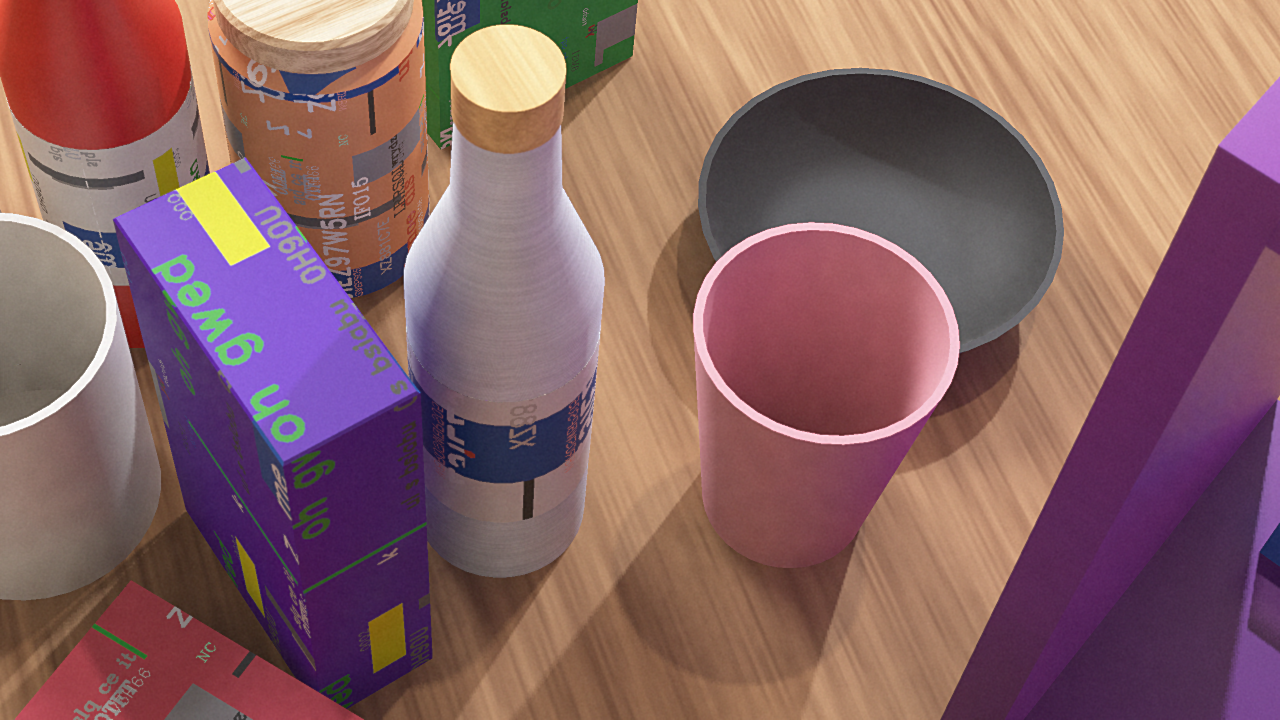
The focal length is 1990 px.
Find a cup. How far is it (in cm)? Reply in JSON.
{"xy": [814, 369], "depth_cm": 70.5}
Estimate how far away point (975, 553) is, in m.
0.712
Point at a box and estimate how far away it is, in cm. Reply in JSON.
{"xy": [286, 430], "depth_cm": 52.5}
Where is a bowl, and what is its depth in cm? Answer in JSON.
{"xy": [894, 184], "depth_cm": 79.8}
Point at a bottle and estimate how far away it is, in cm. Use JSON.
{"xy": [504, 318], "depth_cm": 57.0}
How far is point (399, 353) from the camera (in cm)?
74.2
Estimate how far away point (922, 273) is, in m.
0.646
